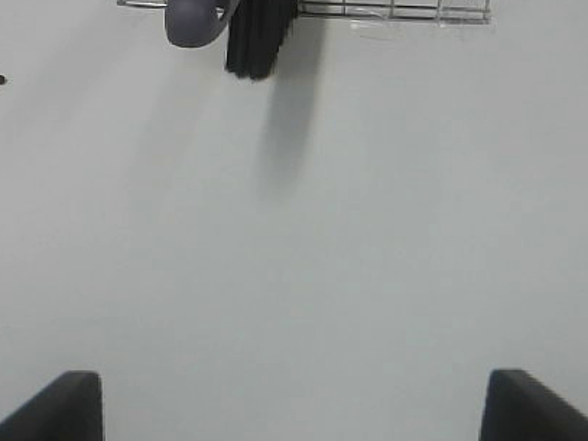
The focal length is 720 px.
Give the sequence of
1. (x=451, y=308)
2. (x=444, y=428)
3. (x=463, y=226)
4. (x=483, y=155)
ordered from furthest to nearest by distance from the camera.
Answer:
(x=483, y=155) > (x=463, y=226) > (x=451, y=308) > (x=444, y=428)

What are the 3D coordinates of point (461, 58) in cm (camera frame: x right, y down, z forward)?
(12.6, -12.1, 54.7)

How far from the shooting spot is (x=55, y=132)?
50.4 centimetres

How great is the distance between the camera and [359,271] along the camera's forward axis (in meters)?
0.423

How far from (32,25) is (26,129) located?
0.122 m

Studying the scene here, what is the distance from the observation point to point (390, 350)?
0.388m

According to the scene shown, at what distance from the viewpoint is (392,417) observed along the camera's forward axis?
1.196ft

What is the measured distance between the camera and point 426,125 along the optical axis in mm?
502

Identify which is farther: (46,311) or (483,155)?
(483,155)

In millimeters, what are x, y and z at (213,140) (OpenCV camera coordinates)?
(-55, -54, 495)

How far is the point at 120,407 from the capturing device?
0.371 meters

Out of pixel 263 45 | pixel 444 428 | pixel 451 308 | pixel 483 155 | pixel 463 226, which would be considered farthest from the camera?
pixel 263 45

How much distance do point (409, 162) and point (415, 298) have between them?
10.8 centimetres

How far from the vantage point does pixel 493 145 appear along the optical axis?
487 mm

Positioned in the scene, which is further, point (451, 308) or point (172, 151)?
point (172, 151)

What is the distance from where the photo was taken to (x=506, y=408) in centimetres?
10.8

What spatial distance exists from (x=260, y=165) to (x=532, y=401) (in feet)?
1.263

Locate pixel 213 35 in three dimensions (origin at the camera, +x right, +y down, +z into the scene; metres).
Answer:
(-0.041, -0.093, 0.366)

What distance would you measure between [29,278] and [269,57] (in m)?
0.235

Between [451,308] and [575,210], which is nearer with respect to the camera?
[451,308]

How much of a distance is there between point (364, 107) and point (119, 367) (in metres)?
0.250

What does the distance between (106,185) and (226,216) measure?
0.275 feet

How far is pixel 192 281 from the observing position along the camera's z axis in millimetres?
421
